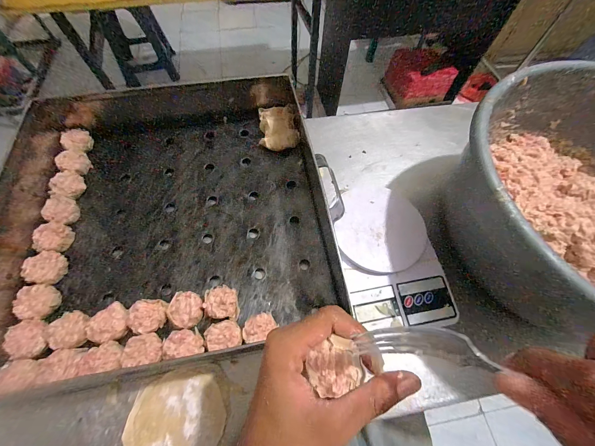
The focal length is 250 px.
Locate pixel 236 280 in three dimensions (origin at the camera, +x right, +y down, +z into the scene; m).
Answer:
(-0.085, 0.079, 0.350)

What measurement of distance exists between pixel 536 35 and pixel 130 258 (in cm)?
190.3

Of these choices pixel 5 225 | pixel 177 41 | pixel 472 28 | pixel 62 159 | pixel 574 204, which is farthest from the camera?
pixel 177 41

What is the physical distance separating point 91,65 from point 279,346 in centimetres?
143.7

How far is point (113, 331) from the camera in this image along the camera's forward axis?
29.5 centimetres

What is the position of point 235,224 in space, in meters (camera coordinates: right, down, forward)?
(-0.096, 0.002, 0.391)

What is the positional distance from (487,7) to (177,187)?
64.98 inches

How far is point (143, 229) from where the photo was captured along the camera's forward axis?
38.0 centimetres

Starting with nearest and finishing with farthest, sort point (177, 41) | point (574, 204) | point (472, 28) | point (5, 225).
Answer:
point (5, 225)
point (574, 204)
point (472, 28)
point (177, 41)

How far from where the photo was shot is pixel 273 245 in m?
0.375

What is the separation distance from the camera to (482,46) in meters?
1.293

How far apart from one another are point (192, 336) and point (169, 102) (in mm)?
385

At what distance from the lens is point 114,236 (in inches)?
14.61

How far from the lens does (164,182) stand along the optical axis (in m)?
0.421

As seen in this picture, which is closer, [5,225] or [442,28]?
[5,225]

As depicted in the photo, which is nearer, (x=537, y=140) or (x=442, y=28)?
(x=537, y=140)

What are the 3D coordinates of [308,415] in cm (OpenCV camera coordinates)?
(0.7, 12.6, 16.5)

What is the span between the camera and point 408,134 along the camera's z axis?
50.2 cm

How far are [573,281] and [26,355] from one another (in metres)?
0.537

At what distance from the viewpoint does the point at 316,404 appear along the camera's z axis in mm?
167

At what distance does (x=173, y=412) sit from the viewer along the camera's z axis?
0.933ft

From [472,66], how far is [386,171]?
1440 millimetres
